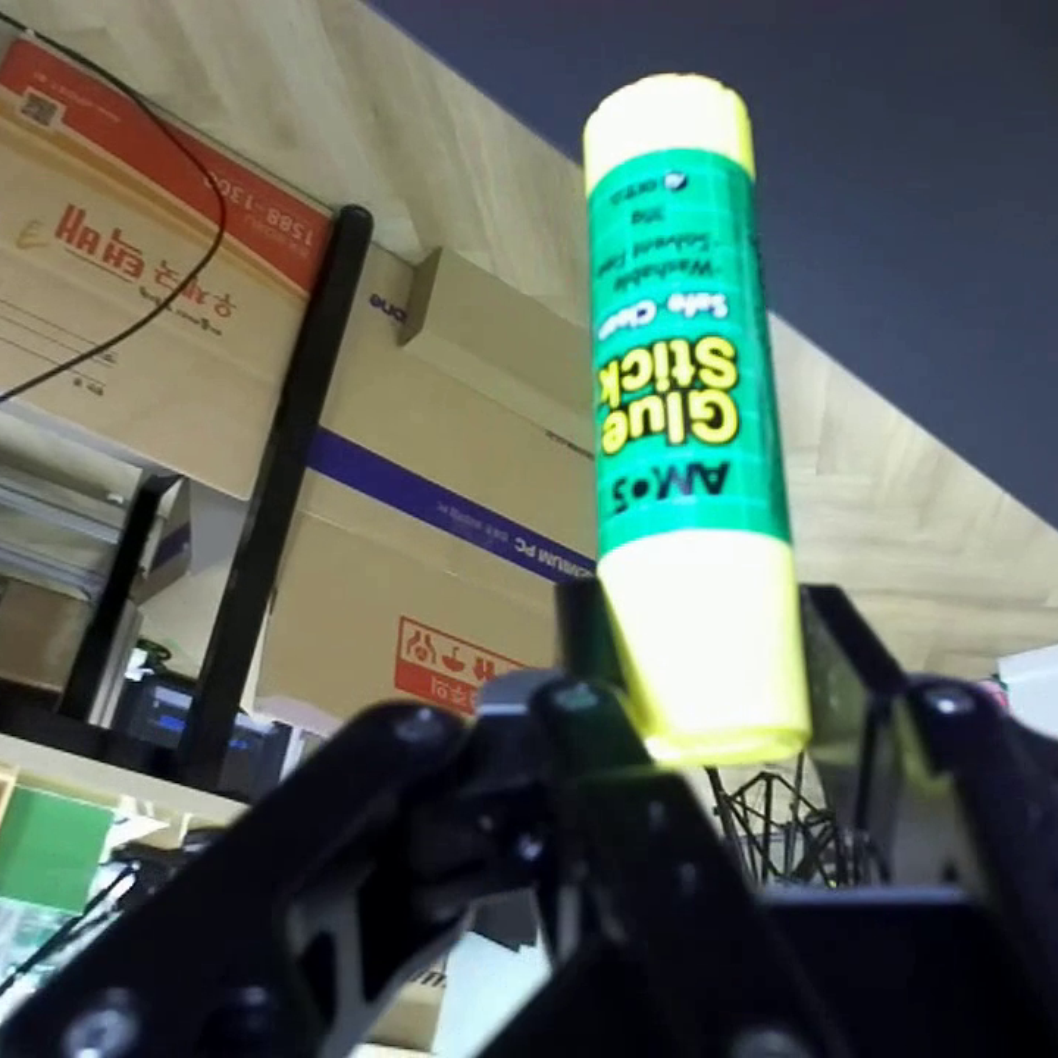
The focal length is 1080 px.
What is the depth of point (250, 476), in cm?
124.3
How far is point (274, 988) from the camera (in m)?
0.09
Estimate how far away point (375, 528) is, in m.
1.34
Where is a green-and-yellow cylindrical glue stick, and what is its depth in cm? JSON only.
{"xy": [692, 490], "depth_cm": 15.4}
